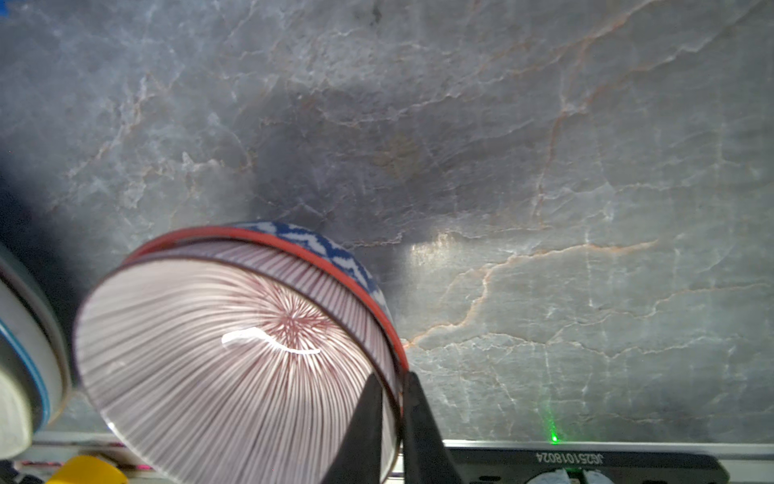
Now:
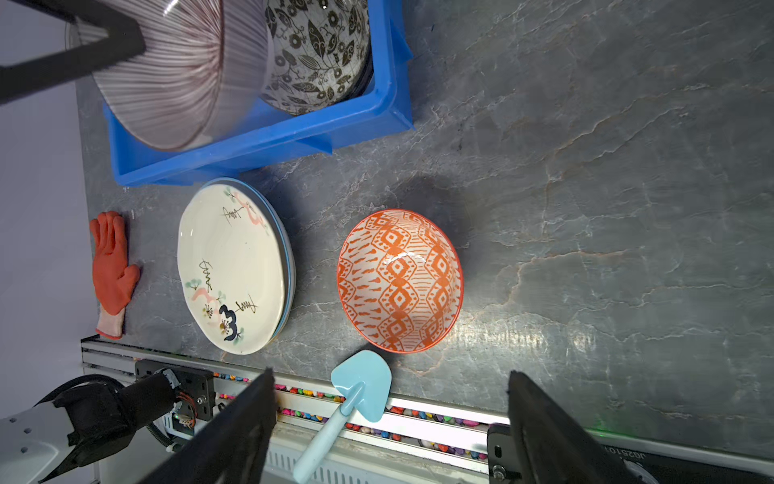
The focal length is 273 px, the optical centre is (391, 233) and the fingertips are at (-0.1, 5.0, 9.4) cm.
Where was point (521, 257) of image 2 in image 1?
[492, 255]
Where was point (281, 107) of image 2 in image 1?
out of view
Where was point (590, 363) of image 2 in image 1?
[566, 383]
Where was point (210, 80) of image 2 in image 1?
out of view
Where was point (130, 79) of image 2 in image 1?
out of view
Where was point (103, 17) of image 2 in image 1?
out of view
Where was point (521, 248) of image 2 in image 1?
[494, 242]
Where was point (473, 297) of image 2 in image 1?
[410, 318]
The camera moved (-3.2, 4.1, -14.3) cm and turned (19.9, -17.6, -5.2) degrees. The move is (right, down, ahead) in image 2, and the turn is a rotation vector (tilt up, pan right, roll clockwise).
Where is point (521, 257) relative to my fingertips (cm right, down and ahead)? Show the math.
Match in image 1: (492, 255)
Lens distortion: small
Corrected for the turn = (492, 255) rotated by (-19.9, 17.6, 5.2) degrees = (616, 391)
Shift in y = 391 − 257 = 134 px
Pixels from centre = 391 − 233 = 158 px
Depth = (focal length × move down − pixels from centre × move ahead) ÷ shift = (273 × 4.1 − 158 × (-14.3)) ÷ 134 = (1119.3 − (-2259.4)) ÷ 134 = 3378.7 ÷ 134 = 25.2 cm
Right of the camera = (x − centre x) × depth ÷ focal length = (521 − 391) × 25.2 ÷ 273 = 12.0 cm
Down from the camera = (y − centre y) × depth ÷ focal length = (257 − 233) × 25.2 ÷ 273 = 2.2 cm
Offset = (right, down, depth) − fingertips = (12.0, 2.2, 25.2) − (-0.1, 5.0, 9.4) = (12.1, -2.8, 15.8) cm
Between the fingers? no
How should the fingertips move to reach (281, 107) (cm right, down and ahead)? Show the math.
Match in image 1: out of view, so can't triangulate
Depth by eye ≈ 23.5 cm
Right of the camera ≈ -9.5 cm
Down from the camera ≈ -10.2 cm
Offset = (right, down, depth) − fingertips = (-9.5, -10.2, 23.5) − (-0.1, 5.0, 9.4) = (-9.4, -15.2, 14.1) cm
Between the fingers? no
